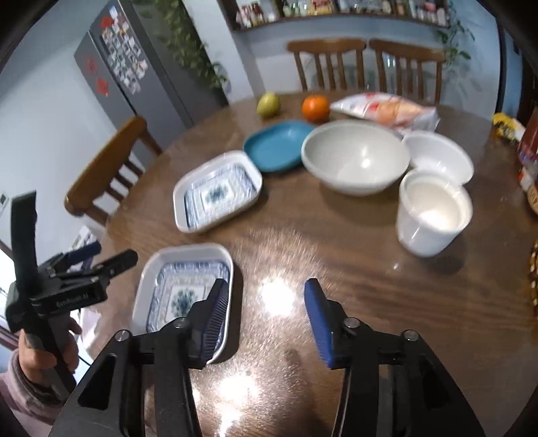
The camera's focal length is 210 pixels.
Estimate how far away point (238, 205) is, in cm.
29.2
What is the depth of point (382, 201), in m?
0.246
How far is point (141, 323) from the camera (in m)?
0.222
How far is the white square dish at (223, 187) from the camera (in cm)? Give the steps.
Real span ≈ 15.4 cm
Edges: (174, 214), (257, 168)
Apparent span = sqrt((257 - 174)^2 + (214 - 168)^2) = 95 px
Distance = focal length * real span / apparent span = 210 * 15.4 / 95 = 34.0 cm
